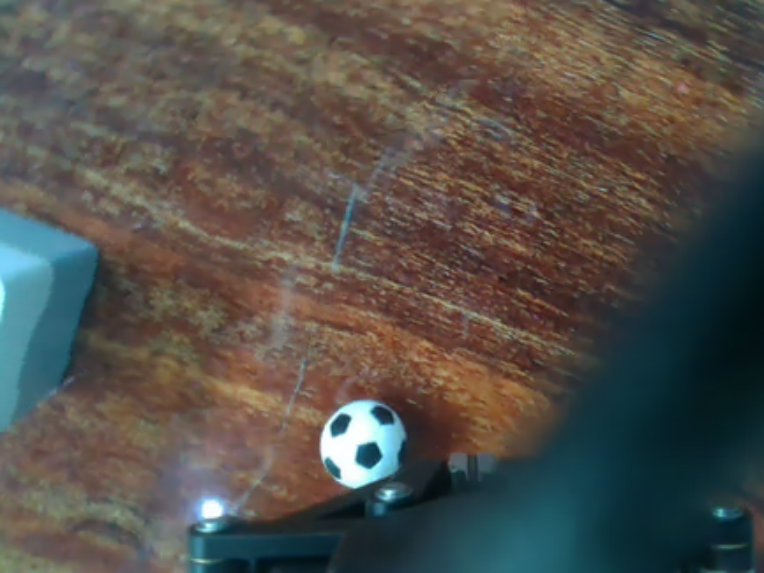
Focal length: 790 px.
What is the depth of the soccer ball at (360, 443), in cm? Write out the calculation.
True span ≈ 3.4 cm
Endpoints: (321, 456), (403, 429)
Span in the image = √((403 − 321)² + (456 − 429)²) = 86 px
Distance from the camera = focal length × true span ÷ span in the image = 790 × 3.4 ÷ 86 = 31.2 cm
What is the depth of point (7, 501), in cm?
35.3
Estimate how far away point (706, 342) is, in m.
0.346
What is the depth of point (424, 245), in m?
0.337
